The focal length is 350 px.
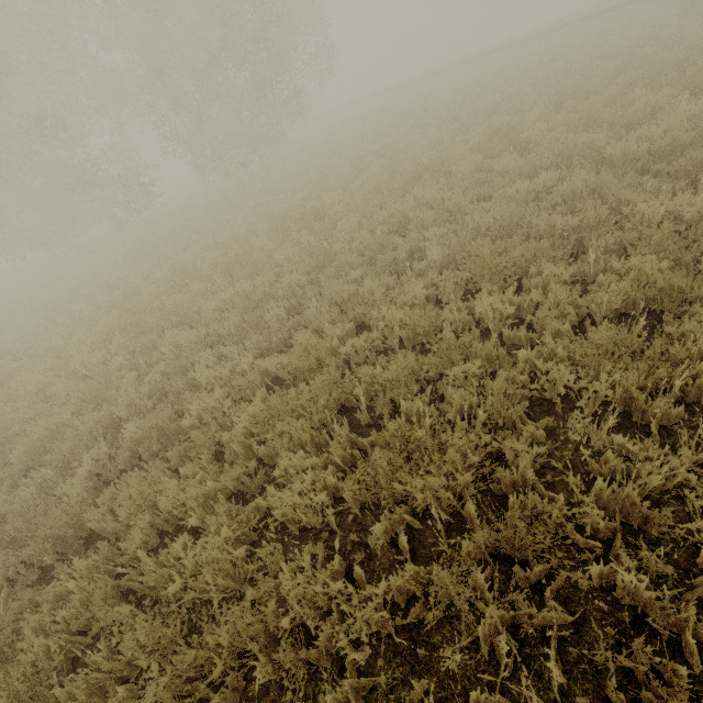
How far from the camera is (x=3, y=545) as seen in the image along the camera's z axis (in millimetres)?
4621

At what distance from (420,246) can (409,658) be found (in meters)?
6.60

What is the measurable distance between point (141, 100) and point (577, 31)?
26148 mm

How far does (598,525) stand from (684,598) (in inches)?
21.4

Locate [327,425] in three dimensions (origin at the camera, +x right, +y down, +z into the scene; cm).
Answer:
(-28, 86, 409)

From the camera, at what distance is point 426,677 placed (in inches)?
94.8

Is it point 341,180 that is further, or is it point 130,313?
point 341,180

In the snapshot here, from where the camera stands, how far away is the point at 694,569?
237 cm

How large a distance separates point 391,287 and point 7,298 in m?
22.6

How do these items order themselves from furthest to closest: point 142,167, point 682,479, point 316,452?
1. point 142,167
2. point 316,452
3. point 682,479

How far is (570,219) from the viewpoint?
511 cm

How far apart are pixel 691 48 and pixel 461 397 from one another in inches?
541

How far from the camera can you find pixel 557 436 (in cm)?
338

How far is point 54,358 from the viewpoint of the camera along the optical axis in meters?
9.28

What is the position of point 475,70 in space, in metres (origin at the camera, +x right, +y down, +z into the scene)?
(8.57, -19.47, 24.39)

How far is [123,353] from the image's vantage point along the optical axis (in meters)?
7.33

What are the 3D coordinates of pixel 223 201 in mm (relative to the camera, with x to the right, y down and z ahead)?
(-6803, -7971, 18688)

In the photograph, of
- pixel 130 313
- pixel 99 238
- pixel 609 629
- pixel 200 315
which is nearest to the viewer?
pixel 609 629

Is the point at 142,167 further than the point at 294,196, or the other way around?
the point at 142,167

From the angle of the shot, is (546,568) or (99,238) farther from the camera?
(99,238)

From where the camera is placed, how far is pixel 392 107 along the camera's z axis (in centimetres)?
2372
